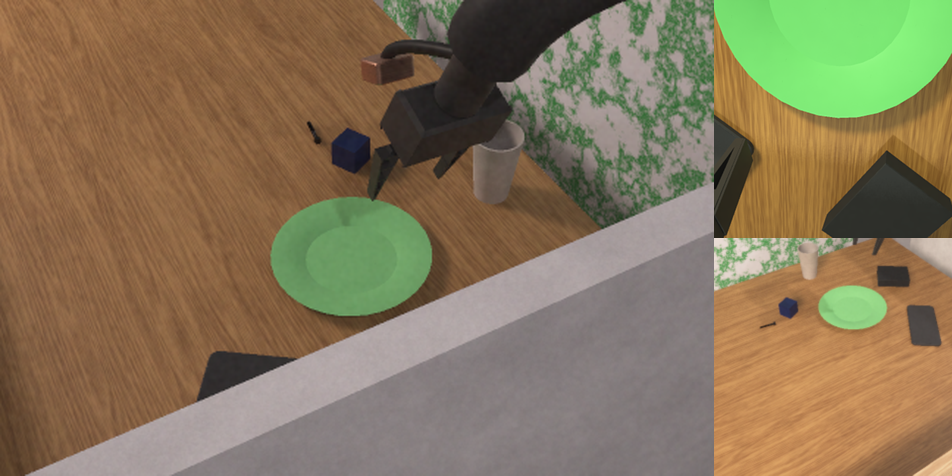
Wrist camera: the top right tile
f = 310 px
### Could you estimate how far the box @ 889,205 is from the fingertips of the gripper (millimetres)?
177 mm

